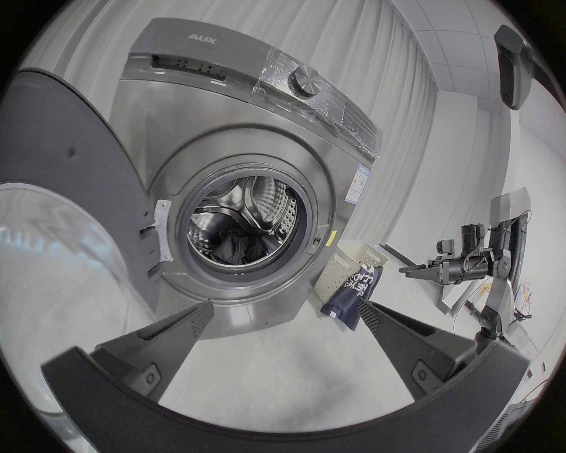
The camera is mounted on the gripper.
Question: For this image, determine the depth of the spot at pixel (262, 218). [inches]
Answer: 26.3 in

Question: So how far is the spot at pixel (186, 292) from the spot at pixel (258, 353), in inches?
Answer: 15.3 in

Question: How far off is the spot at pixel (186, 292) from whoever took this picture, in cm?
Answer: 32.0 cm

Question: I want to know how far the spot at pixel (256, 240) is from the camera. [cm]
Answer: 56.4 cm

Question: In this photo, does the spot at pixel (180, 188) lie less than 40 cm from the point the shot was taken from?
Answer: Yes

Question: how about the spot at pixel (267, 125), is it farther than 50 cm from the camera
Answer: No

